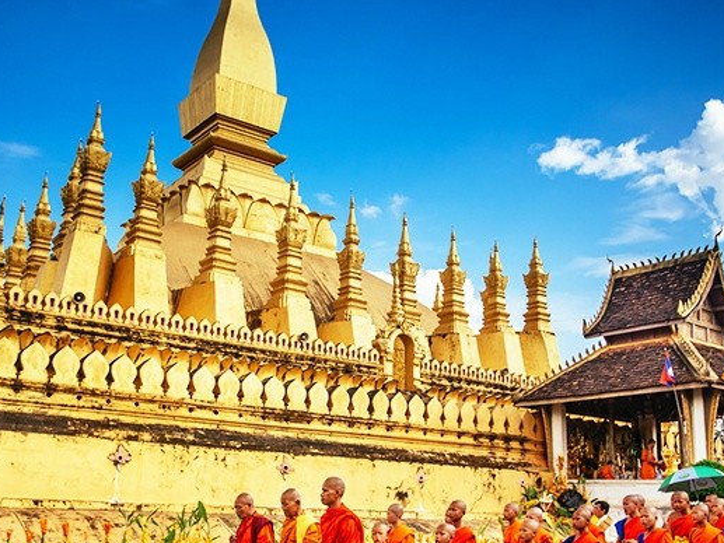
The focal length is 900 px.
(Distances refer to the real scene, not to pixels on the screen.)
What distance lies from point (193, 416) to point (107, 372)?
1.59 meters

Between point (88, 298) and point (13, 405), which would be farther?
point (88, 298)

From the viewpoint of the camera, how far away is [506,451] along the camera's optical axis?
62.2 feet

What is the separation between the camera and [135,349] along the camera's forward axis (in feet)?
60.3

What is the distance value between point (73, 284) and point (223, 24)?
51.6ft

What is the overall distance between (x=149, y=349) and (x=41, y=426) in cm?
632

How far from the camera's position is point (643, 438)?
22.1 metres

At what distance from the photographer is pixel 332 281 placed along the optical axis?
2895cm

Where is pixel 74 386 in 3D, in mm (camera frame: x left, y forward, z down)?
(4289, 13087, 1722)

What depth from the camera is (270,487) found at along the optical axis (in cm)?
1459

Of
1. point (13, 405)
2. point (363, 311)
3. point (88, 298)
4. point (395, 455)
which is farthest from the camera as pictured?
point (363, 311)

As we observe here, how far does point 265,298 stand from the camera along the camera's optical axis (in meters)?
25.7

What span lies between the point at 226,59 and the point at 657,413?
19.0m

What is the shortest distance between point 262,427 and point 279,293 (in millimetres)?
8735

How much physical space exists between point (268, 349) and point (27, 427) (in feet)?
28.2

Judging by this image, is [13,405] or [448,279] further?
[448,279]

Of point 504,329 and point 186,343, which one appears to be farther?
point 504,329

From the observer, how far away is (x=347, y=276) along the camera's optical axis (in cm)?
2518

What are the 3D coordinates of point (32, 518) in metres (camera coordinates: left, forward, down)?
(4.41, 11.62, 3.31)

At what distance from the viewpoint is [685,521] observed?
9568 millimetres

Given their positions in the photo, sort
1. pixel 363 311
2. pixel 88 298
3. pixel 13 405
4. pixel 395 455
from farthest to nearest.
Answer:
pixel 363 311, pixel 88 298, pixel 395 455, pixel 13 405

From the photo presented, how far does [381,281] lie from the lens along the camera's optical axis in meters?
31.8

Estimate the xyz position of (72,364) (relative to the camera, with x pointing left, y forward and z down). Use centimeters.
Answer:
(436, 1319, 140)
